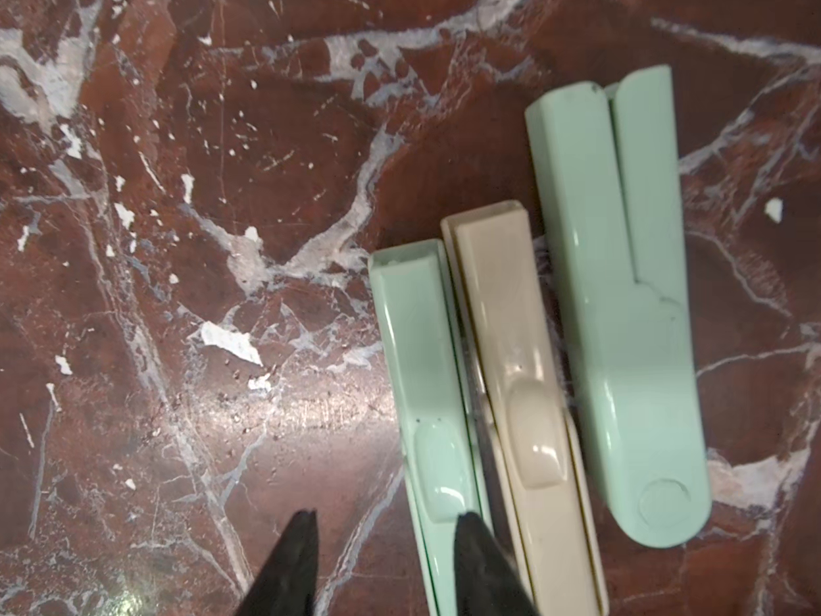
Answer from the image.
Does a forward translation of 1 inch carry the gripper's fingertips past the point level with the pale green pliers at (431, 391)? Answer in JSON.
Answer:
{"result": false}
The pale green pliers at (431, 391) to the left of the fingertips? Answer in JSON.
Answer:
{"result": false}
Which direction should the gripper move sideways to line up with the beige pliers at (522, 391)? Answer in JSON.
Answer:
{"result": "right"}
